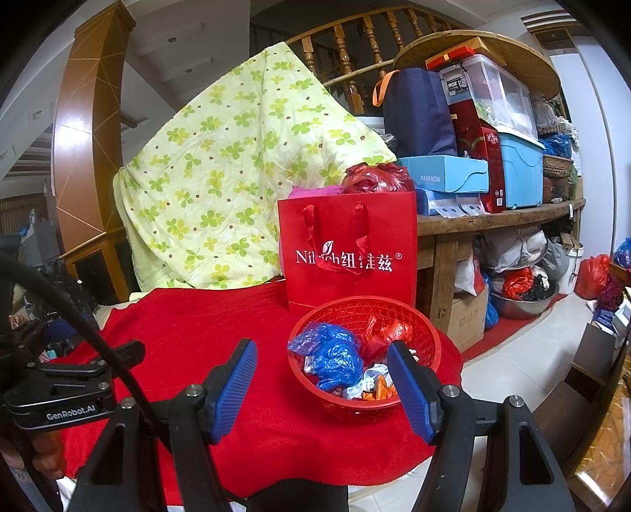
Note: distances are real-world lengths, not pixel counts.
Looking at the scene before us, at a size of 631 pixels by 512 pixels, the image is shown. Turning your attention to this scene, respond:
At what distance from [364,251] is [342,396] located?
0.311 m

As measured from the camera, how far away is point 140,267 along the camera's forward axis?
3.606ft

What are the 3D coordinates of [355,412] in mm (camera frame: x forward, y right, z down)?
(323, 54, 203)

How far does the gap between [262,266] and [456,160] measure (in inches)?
36.41

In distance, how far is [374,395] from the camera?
29.6 centimetres

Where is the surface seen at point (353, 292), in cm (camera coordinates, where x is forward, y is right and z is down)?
(57.8, 8.1, 3.5)

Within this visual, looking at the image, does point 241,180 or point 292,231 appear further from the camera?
point 241,180

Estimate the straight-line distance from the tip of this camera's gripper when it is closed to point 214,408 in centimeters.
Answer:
6.9

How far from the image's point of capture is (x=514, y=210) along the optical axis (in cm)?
71.5

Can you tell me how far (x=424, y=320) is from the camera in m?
0.385

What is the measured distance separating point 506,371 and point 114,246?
78.00 inches

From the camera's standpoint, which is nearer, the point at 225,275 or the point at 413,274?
the point at 413,274

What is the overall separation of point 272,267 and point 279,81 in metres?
0.991

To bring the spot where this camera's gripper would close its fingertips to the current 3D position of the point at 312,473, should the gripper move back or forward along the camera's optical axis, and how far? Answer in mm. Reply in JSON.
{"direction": "forward", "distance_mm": 142}

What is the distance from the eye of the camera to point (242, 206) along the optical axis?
1.173 meters

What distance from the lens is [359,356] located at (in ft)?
1.038

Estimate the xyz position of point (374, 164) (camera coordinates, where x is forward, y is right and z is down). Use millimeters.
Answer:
(705, 176, -362)

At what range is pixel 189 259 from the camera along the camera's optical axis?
1.064m

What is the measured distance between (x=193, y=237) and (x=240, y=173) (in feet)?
1.360

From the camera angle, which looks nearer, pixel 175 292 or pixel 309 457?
pixel 309 457

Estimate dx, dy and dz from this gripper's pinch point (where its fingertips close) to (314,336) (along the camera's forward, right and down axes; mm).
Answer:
(212, -8, 48)

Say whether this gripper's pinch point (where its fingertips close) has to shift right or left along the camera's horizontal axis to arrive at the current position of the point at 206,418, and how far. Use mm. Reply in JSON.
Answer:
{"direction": "left", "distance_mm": 42}

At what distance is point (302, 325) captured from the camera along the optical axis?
0.406 m

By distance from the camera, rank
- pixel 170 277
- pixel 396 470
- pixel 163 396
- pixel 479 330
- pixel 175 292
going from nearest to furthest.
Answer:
pixel 396 470
pixel 163 396
pixel 175 292
pixel 479 330
pixel 170 277

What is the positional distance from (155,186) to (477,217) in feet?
4.821

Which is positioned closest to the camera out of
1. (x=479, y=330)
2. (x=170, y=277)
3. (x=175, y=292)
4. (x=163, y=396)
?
(x=163, y=396)

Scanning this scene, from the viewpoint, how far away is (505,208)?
67.8cm
